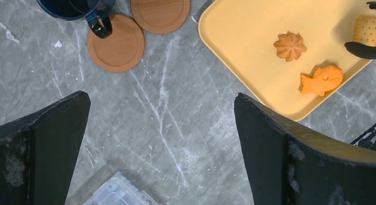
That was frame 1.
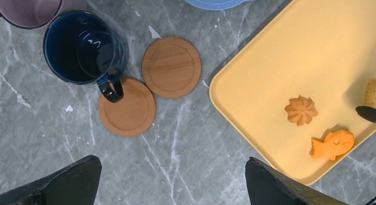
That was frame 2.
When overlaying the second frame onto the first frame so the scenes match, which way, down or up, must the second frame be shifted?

up

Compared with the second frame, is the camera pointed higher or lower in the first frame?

lower

